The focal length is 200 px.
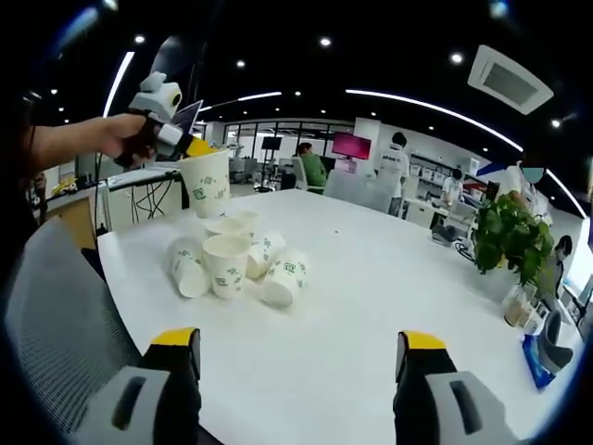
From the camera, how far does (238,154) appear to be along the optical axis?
4772mm

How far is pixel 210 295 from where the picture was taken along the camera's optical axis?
27.5 cm

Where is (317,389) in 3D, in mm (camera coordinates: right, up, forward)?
(21, -162, 162)

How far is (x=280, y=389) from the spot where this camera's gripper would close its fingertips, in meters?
0.110

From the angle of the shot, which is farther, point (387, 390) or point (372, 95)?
point (372, 95)

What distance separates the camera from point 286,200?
3.173 feet

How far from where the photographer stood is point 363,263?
45.8 cm

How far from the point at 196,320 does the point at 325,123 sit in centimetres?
561.1

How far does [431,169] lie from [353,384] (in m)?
5.370

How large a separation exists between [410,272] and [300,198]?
2.418 feet

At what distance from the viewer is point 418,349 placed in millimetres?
73

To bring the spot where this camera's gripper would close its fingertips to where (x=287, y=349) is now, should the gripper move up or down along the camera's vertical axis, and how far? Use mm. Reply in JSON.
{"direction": "down", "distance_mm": 81}

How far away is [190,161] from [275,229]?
1.260 ft

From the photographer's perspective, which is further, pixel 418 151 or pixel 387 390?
pixel 418 151

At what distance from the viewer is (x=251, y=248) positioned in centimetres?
32.2

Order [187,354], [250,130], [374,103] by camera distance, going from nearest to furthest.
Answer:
[187,354], [374,103], [250,130]

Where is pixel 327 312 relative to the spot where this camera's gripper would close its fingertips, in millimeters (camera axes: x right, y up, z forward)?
(36, -61, 157)

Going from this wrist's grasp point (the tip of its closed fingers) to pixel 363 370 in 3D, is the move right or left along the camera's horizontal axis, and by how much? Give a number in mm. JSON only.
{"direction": "right", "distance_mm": 69}

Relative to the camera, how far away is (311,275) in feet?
1.235

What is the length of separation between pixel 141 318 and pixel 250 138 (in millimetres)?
5609

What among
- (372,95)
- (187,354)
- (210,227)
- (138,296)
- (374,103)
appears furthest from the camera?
(374,103)

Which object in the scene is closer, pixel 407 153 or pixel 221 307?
pixel 221 307

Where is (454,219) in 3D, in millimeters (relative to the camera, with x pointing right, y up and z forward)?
(2260, 263, 2142)

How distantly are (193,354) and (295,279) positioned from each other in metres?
0.207

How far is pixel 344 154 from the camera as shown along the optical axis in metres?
2.863

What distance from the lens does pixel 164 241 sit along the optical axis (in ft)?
1.290

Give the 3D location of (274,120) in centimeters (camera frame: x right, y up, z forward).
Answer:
(-62.6, 325.6, 476.2)
